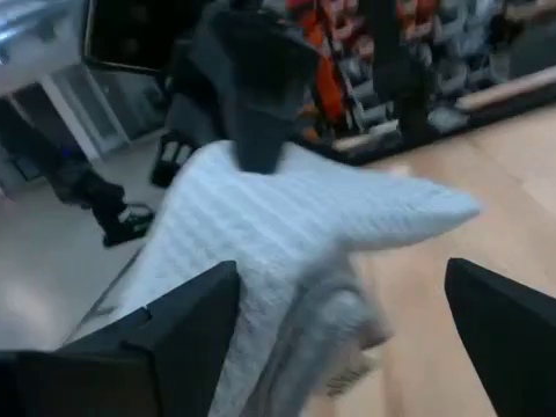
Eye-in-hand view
how far away is the spot at pixel (481, 153) from the camera in this shot
=> 51.4 centimetres
Along the viewing direction, how far away is the spot at pixel (205, 131)?
=> 19.8 centimetres
Taking 39 centimetres as the threshold, is the spot at pixel (197, 144) beyond it from the camera? (Y/N)
=> N
Tell me the distance from the viewpoint to the spot at pixel (429, 253).
=> 37.6 centimetres
Does the spot at pixel (184, 394) or the spot at pixel (293, 67) sit farther from the camera?
=> The spot at pixel (293, 67)
